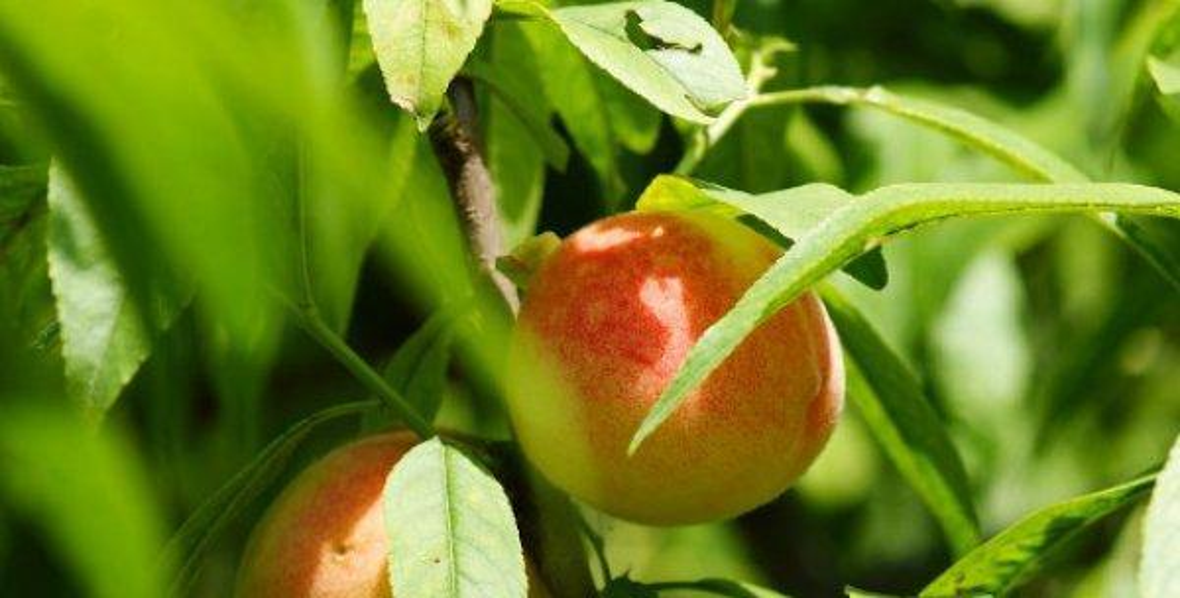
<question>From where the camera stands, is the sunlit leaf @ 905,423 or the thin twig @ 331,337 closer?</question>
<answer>The thin twig</answer>
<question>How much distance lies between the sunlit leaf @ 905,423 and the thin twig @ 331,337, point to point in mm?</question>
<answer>147 mm</answer>
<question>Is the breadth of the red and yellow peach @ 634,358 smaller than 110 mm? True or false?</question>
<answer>True</answer>
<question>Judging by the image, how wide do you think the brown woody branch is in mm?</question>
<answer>8 mm</answer>
